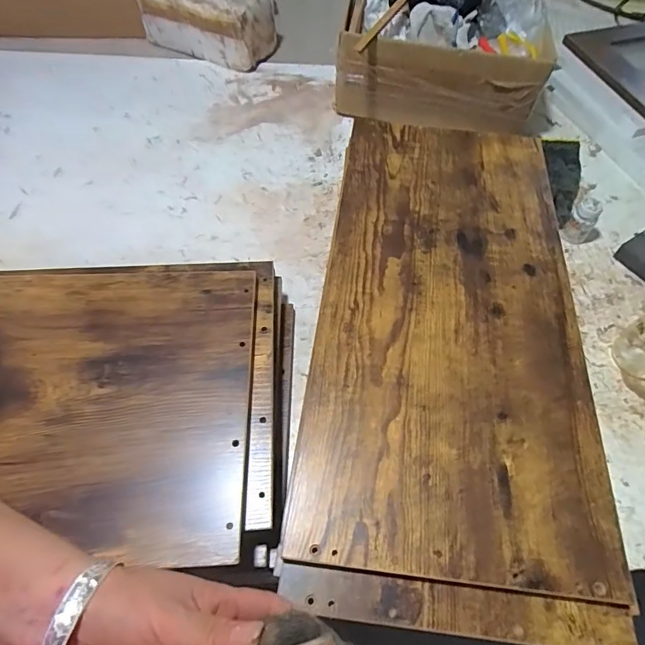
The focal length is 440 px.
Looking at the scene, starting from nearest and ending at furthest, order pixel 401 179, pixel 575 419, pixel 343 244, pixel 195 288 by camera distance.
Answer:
pixel 575 419 → pixel 195 288 → pixel 343 244 → pixel 401 179

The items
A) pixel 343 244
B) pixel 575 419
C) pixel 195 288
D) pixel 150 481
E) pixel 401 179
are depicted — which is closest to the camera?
pixel 150 481

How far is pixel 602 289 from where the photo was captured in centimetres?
58.0

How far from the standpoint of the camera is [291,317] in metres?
0.527

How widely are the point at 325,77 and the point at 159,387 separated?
65.4 cm

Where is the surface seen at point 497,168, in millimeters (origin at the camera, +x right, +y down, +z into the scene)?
(244, -213, 610)

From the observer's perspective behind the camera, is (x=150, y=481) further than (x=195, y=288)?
No

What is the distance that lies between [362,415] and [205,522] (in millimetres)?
159

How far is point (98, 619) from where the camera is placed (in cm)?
23.0

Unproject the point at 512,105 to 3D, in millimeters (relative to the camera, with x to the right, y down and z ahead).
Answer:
(294, -334, 680)

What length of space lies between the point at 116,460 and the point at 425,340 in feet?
1.000

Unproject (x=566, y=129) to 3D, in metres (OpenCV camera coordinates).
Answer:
(0.431, -0.338, 0.771)

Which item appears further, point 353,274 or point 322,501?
point 353,274

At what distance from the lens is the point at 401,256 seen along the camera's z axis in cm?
52.1

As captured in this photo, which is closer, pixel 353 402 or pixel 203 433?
pixel 203 433

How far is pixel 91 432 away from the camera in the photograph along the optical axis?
381mm

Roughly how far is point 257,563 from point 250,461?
0.276 ft

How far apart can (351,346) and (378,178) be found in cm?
26.4

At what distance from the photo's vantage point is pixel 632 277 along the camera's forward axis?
1.923ft

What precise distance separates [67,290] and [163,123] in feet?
1.305

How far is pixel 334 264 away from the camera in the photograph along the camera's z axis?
0.514 meters

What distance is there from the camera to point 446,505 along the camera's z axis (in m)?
0.368

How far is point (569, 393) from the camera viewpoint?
422 millimetres
